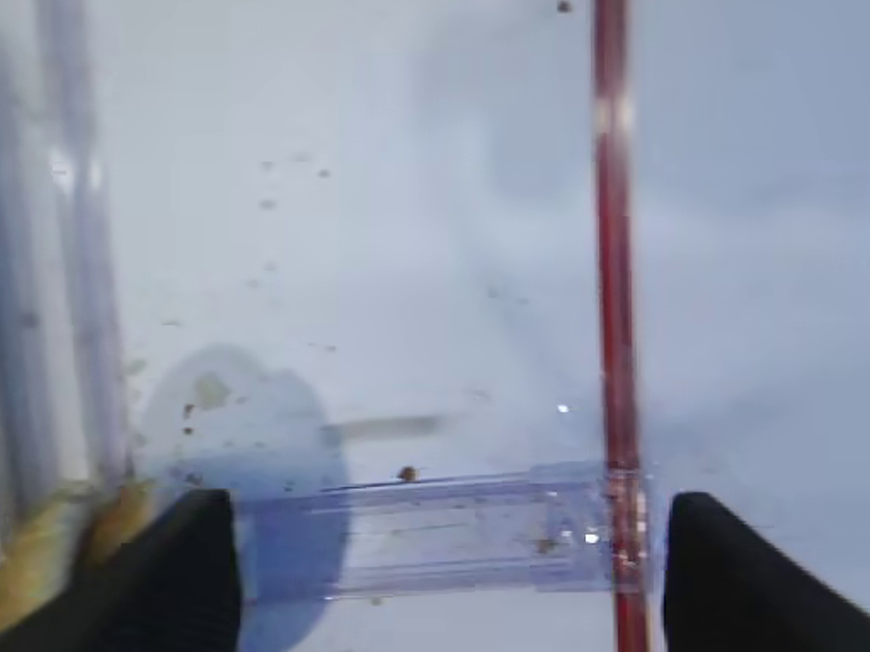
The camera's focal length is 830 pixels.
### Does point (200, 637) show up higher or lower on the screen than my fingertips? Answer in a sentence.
Point (200, 637) is lower in the image.

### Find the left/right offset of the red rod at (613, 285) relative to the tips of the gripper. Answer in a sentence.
I need to move sideways to line up with the red rod at (613, 285), and the move is 5.1cm to the right.

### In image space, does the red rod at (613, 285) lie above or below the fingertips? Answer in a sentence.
The red rod at (613, 285) appears above the fingertips in the image.

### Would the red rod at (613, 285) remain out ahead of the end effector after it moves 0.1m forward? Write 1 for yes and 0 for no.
1

